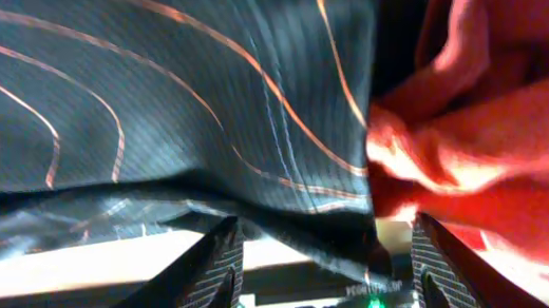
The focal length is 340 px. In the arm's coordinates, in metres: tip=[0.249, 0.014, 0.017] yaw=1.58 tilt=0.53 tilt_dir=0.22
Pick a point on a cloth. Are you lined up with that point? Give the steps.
Cloth: at (519, 127)
Going straight down, the gripper lands at: (321, 214)
Offset right in the image ≈ 0.040 m
Offset up in the image ≈ 0.041 m
Image right, in the arm's axes = (cos(yaw), sin(yaw)) = (cos(1.58), sin(1.58)) = (-0.009, 1.000)
Image up, in the arm's axes = (-sin(yaw), cos(yaw)) = (-1.000, -0.009)
Move = offset right · image right + offset up · image up = 0.040 · (-0.009, 1.000) + 0.041 · (-1.000, -0.009) = (-0.041, 0.040) m
Target = tip + move = (0.249, 0.014) + (-0.041, 0.040) = (0.208, 0.054) m
Length of the move = √((-0.041)² + 0.040²) = 0.057 m
Lined up (within 0.02 m)? 0.057 ≥ 0.02, so no
